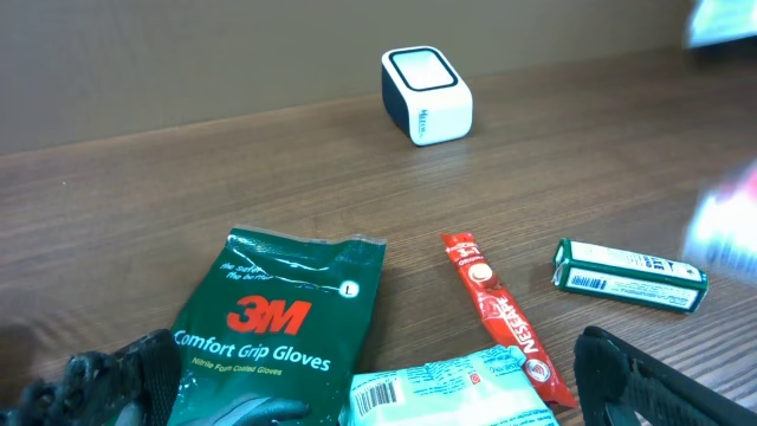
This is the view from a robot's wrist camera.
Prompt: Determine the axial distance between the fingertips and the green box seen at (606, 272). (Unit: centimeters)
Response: 16cm

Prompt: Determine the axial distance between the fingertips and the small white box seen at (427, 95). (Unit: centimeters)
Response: 41cm

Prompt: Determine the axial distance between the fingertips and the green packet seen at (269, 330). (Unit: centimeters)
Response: 12cm

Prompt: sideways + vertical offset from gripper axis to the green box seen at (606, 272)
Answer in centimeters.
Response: right 17cm, then down 9cm

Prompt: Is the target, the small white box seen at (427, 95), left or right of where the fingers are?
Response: right

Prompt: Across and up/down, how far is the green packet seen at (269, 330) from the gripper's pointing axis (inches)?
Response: left 3in, then down 4in

